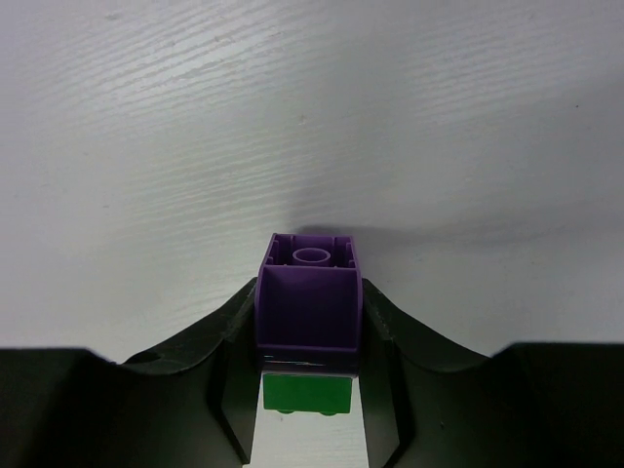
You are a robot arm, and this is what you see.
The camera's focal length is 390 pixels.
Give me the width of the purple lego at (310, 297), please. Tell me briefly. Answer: About 3.2 centimetres, judging by the image.
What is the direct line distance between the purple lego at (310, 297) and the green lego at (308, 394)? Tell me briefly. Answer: 3.6 centimetres or so.
